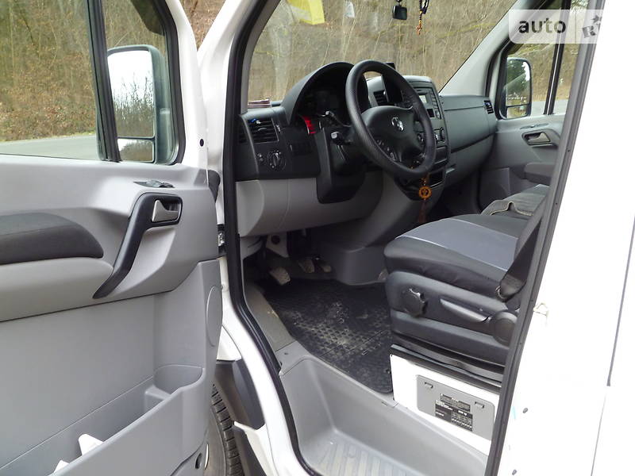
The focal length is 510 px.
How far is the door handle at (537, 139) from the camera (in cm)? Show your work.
Edges: (524, 139), (549, 138)
Physical size ≈ 12.3 cm
Size in the image = √((549 − 524)² + (139 − 138)²) = 25 px
Depth = focal length × physical size / size in the image = 510 × 12.3 / 25 = 250.9 cm
